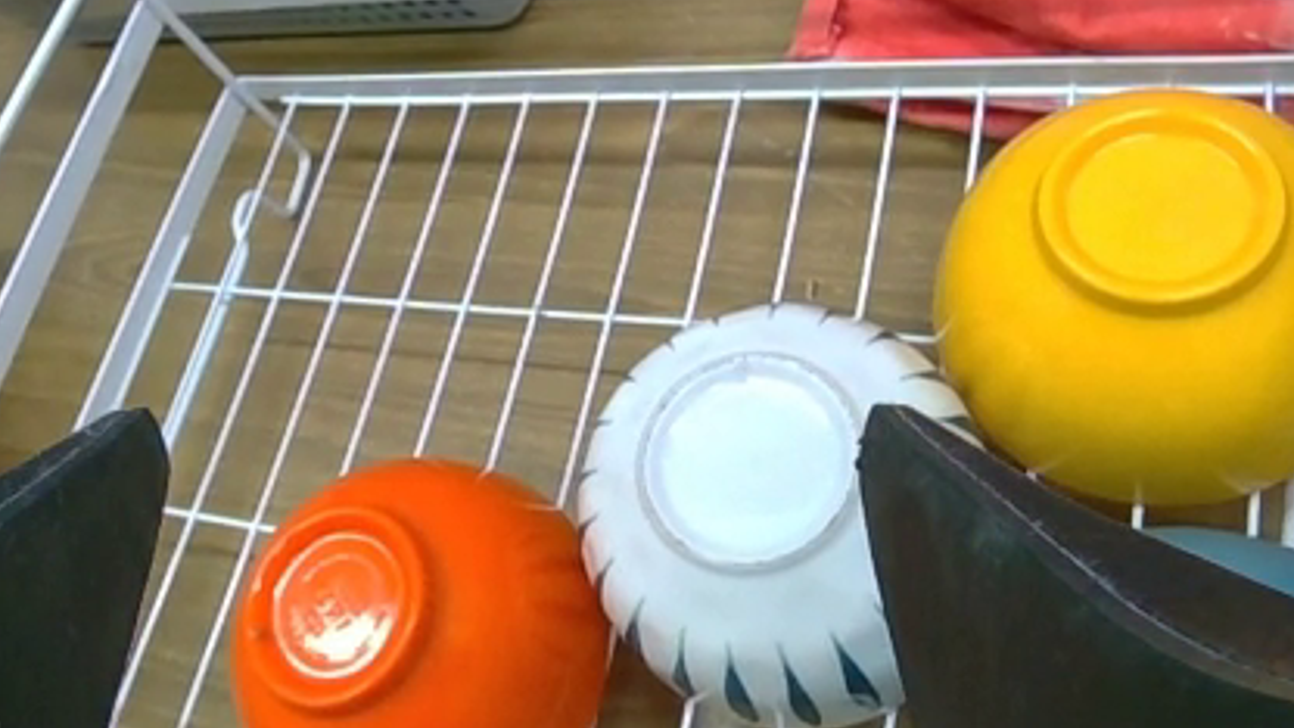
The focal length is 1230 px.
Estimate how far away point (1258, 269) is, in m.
0.27
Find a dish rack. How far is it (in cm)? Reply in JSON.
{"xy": [418, 259], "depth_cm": 48.7}
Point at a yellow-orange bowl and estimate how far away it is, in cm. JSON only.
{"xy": [1164, 275], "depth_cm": 27.4}
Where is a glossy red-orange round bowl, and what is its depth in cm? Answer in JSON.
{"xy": [418, 648], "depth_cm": 30.2}
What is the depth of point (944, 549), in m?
0.12
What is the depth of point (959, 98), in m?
0.38
